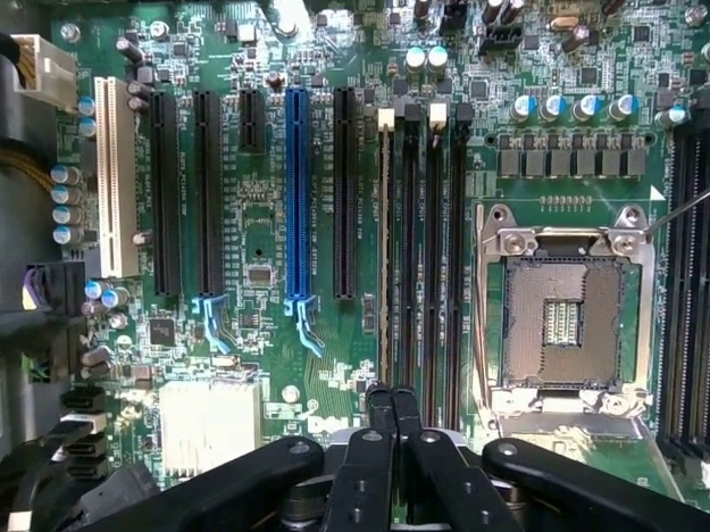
How much is the distance from the processor socket at <562, 309> to the ram at <385, 256>? Use cm. Round it. Don't use digits.
eight centimetres

From this vantage point, how far off is the ram at <385, 256>? Use cm. Round it. Don't use digits.
twenty centimetres

Please report the distance between the lens and the processor socket at <562, 309>. Use cm. Round it. Don't use digits.
twenty centimetres

i need the depth for the spot at pixel <411, 243>
Use cm. Round it. Don't use digits.
twenty centimetres

When you look at this photo, can you tell me which of the two, the spot at pixel <504, 186> or the spot at pixel <553, 485>, is positioned farther away from the camera that took it?
the spot at pixel <504, 186>

